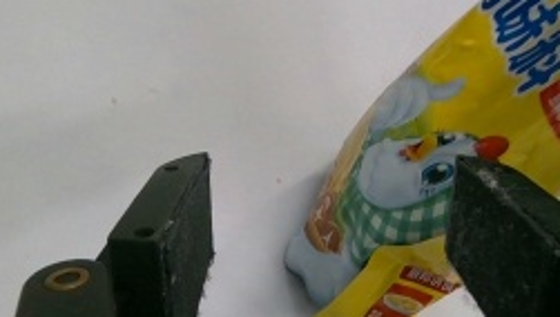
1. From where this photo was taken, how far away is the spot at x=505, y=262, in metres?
Around 0.081 m.
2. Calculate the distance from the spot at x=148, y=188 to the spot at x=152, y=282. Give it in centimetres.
Around 2.2 cm.
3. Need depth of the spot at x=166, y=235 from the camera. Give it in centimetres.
Around 7.4 cm.
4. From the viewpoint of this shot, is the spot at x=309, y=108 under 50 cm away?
Yes.
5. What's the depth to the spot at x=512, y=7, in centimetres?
Around 16.8 cm.
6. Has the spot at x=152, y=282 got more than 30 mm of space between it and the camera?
Yes.
